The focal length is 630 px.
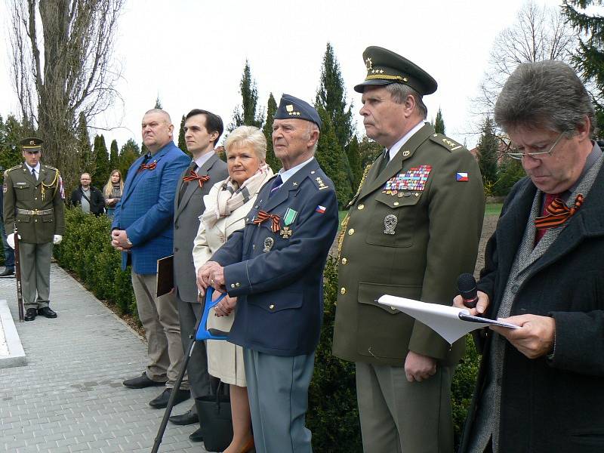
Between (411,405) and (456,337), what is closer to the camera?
(456,337)

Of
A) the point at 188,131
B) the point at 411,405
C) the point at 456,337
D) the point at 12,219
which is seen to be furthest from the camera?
the point at 12,219

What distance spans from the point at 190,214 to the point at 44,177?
182 inches

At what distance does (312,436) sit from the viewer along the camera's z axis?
3848 millimetres

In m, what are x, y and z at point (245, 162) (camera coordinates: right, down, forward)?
(-0.36, -0.41, 4.01)

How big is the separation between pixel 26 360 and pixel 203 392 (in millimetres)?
2680

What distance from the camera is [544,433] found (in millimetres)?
1845

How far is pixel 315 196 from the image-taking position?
314 centimetres

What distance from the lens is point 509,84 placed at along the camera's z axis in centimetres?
191

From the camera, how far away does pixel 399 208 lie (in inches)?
101

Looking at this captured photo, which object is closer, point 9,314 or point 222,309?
point 222,309

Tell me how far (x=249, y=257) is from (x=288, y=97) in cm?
88

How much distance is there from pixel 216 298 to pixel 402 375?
142cm

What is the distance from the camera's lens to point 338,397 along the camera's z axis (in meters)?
3.71

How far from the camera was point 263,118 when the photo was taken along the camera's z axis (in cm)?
3788

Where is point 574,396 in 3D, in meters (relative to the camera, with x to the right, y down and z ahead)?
(0.79, 0.49, 1.82)

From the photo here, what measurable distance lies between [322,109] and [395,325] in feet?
88.9

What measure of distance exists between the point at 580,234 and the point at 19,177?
7949mm

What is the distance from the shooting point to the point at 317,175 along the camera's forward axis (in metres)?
3.28

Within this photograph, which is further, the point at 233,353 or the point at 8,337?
the point at 8,337

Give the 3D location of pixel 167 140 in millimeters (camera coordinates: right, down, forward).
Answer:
(-1117, -716, 5203)

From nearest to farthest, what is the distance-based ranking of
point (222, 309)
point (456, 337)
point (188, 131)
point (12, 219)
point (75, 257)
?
point (456, 337) → point (222, 309) → point (188, 131) → point (12, 219) → point (75, 257)

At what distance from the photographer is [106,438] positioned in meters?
4.45
